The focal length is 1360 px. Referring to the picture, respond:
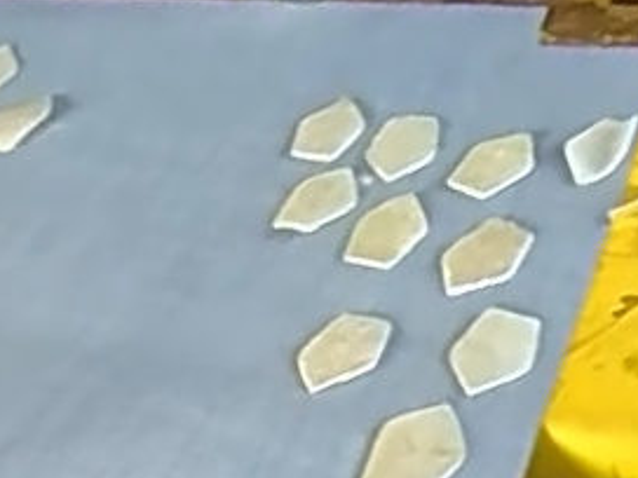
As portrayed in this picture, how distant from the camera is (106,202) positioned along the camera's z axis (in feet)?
2.682

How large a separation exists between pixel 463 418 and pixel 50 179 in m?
0.355

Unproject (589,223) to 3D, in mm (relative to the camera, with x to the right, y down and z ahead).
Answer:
(142, -8, 707)

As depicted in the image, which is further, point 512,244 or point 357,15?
point 357,15

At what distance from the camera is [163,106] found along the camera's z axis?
879 millimetres

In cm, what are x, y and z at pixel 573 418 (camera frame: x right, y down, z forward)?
(11.4, 8.1, 60.1)

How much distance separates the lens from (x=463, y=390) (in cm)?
62.9

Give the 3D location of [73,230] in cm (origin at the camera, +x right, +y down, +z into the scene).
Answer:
(-14.0, -0.4, 80.5)

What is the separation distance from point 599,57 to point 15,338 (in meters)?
0.381

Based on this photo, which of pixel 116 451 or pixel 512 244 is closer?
pixel 116 451

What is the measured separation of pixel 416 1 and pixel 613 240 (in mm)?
314

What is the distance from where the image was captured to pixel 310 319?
691mm

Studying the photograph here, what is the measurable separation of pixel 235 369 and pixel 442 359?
0.329 feet

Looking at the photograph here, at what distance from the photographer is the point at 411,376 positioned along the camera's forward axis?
64.2cm

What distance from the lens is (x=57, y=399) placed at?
658mm

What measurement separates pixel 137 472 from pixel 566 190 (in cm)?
27.8

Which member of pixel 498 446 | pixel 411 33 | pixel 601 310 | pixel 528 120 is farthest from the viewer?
pixel 411 33

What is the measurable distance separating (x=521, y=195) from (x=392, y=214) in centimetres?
7.1

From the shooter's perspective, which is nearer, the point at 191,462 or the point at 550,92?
the point at 191,462

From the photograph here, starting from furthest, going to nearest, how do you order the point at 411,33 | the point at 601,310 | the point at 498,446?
the point at 411,33 > the point at 601,310 > the point at 498,446

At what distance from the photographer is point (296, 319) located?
69.1 centimetres

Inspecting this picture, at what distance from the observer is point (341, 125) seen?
0.824 meters

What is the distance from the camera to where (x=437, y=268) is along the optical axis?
2.285 ft
